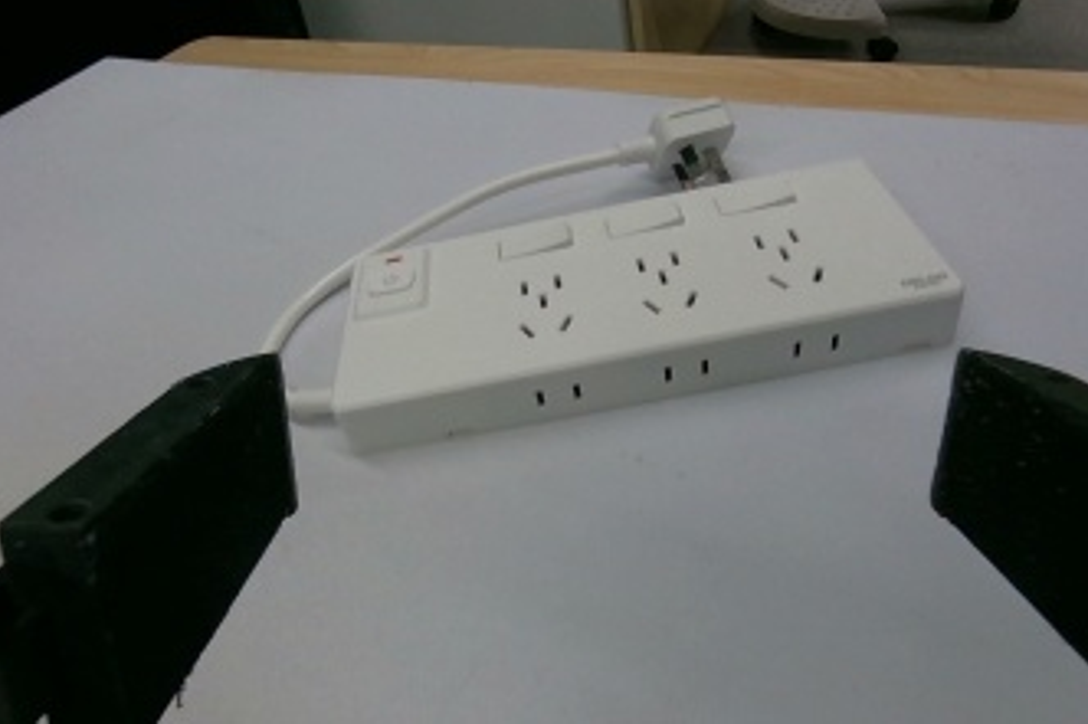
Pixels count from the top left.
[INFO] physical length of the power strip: 21 centimetres
